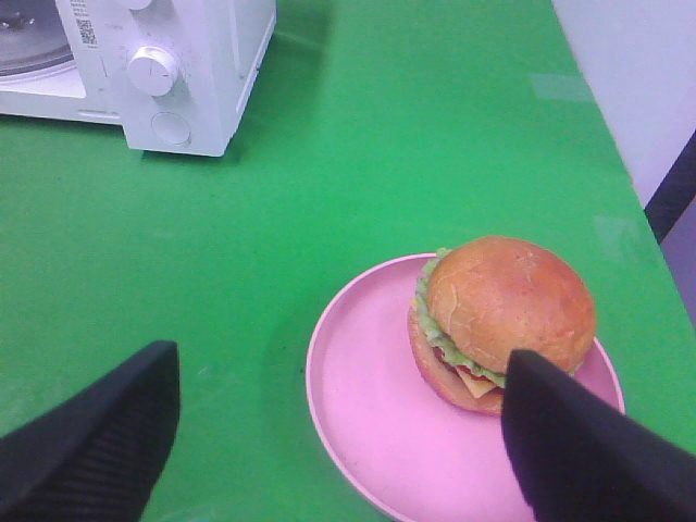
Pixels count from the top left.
I want to know how far the plate at column 371, row 414 is from the camera. (Unit: cm)
36.8 cm
Estimate the distance from the camera to the burger at column 505, row 306. (Unit: cm)
31.2 cm
Tell me the distance between the camera and the spot at column 550, row 295. (Unit: cm)
31.3 cm
The spot at column 104, row 27 or the spot at column 588, row 434: which one is nearer the camera?
the spot at column 588, row 434
Which is the closer of the two, the spot at column 576, row 444 or the spot at column 398, row 443?
the spot at column 576, row 444
How much more remote from the camera is the spot at column 313, row 104 than the spot at column 233, row 53, in cm?
9.8 cm
